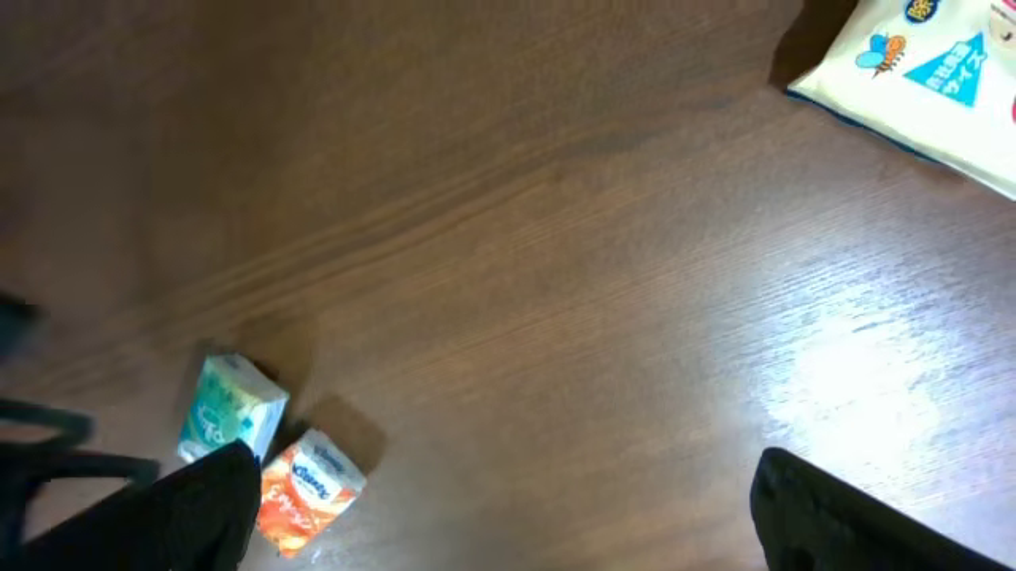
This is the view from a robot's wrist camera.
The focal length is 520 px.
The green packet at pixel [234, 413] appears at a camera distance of 301 millimeters.
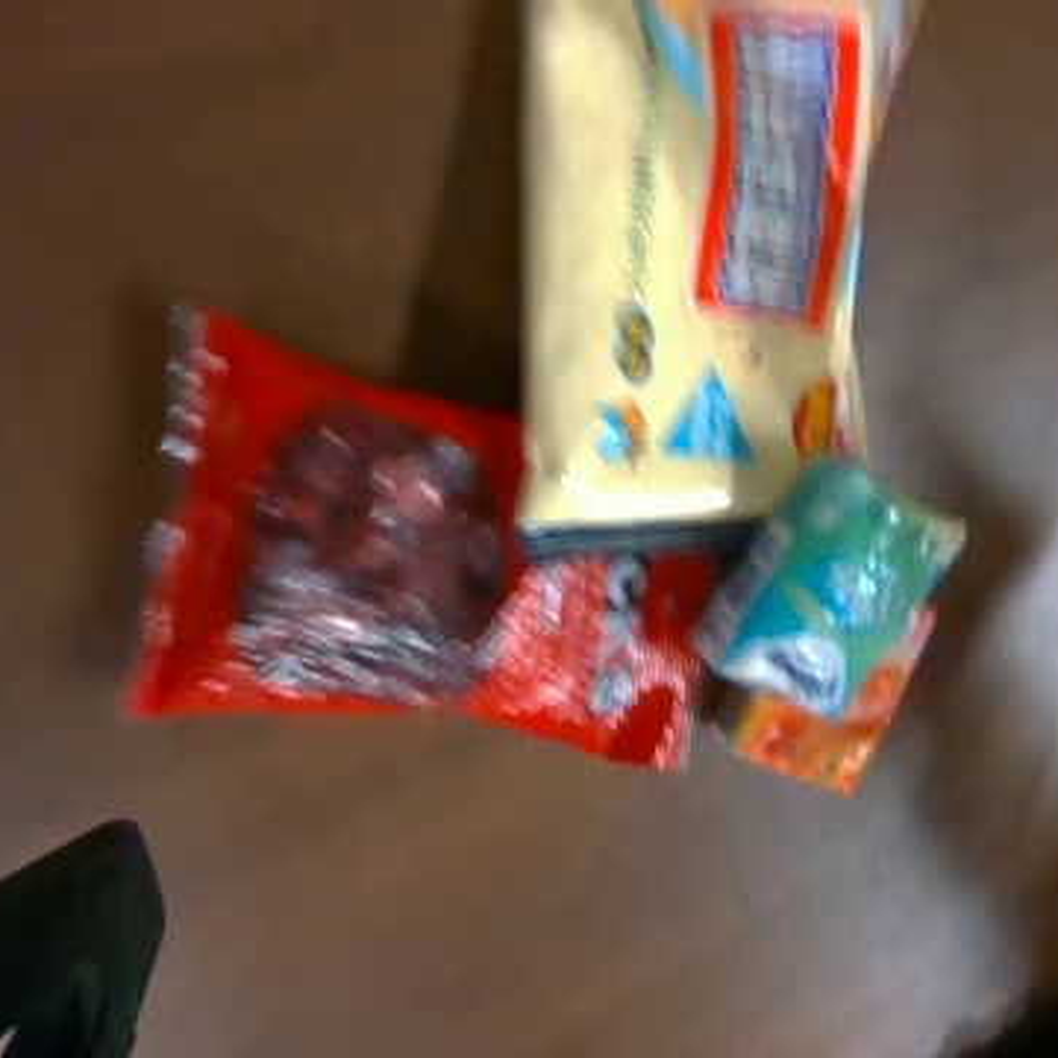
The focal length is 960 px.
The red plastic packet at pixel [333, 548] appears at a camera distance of 259 millimeters.
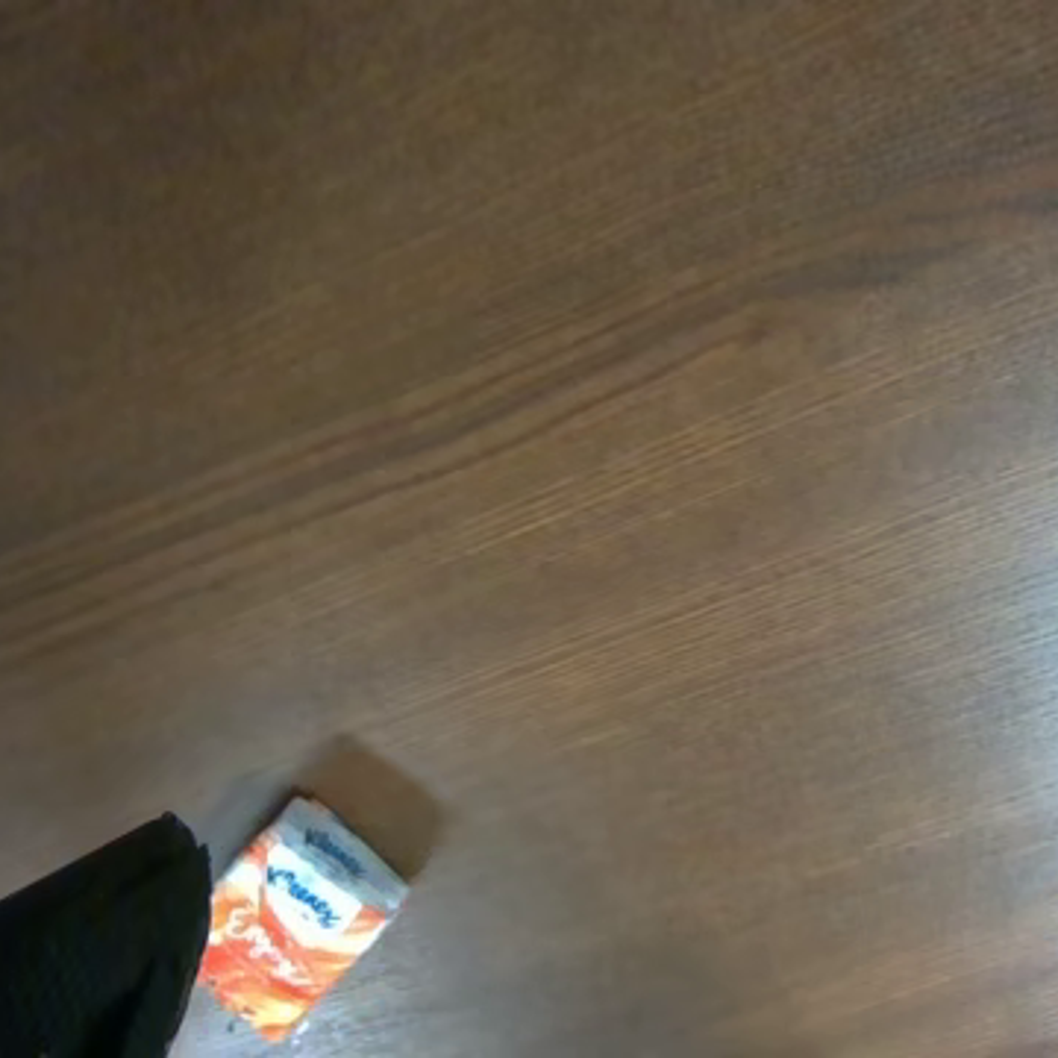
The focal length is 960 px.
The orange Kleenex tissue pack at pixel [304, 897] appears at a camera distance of 334 millimeters.
